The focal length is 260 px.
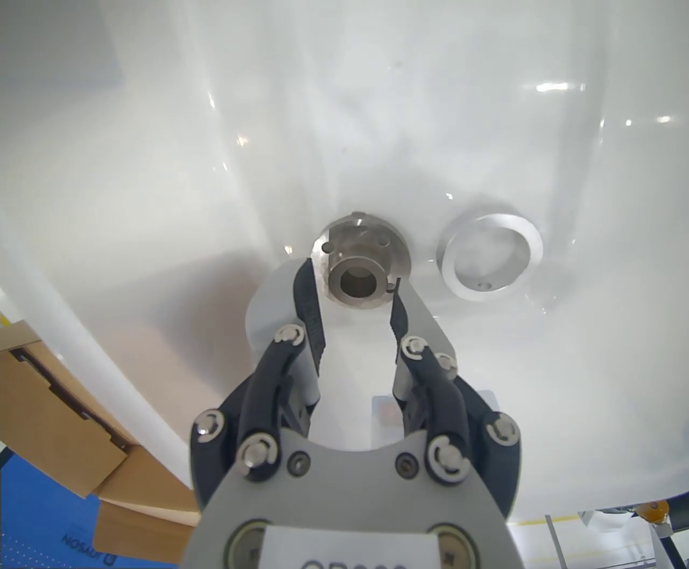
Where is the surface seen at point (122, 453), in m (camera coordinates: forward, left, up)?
(0.295, 0.269, -0.206)

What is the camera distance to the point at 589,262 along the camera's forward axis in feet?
0.442

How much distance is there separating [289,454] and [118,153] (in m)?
0.168

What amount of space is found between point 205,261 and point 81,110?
98 mm

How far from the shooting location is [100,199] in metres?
0.143

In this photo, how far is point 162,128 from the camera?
0.396 feet

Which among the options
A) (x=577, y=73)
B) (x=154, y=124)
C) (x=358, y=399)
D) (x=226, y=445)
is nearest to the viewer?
(x=226, y=445)

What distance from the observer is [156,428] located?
86 millimetres

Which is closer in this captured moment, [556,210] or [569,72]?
[569,72]

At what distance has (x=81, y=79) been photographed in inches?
4.35

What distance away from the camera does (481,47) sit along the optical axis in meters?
0.096

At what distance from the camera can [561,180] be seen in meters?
0.117

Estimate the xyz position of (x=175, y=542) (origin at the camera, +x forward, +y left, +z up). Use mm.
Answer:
(338, 241, -373)

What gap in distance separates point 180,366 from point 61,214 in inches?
5.39

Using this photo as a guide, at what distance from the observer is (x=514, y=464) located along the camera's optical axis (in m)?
0.062

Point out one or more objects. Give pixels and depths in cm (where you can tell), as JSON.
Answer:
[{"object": "flanged hub", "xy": [359, 242], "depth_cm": 13.5}, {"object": "loose metal ring", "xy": [487, 283]}]

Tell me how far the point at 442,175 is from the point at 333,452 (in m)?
0.123

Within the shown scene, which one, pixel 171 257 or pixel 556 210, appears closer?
pixel 556 210
